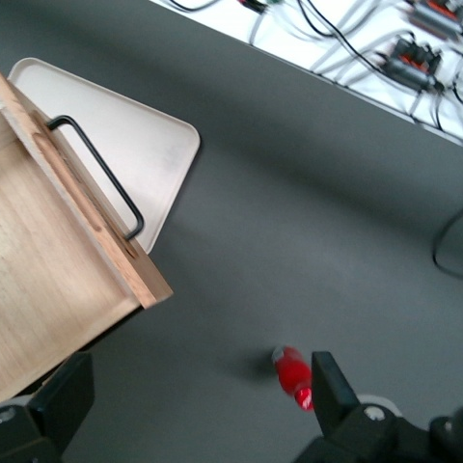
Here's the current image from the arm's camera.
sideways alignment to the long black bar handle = 0.178 m left
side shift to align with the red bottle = 0.111 m right
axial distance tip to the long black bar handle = 0.288 m
